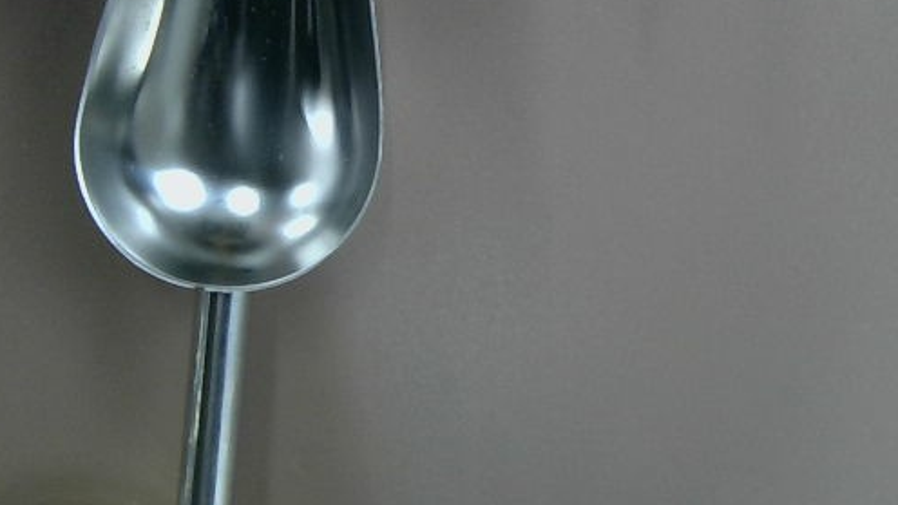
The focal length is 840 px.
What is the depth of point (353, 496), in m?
0.353
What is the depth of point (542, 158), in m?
0.328
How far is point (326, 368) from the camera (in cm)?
33.9
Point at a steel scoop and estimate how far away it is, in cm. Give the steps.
Pixel: (230, 114)
Edges: (77, 163), (350, 231)
Apparent size = sqrt((350 - 77)^2 + (231 - 163)^2) = 281 px
Physical size: about 8.9 cm
Depth = focal length * physical size / apparent size = 840 * 8.9 / 281 = 26.6 cm
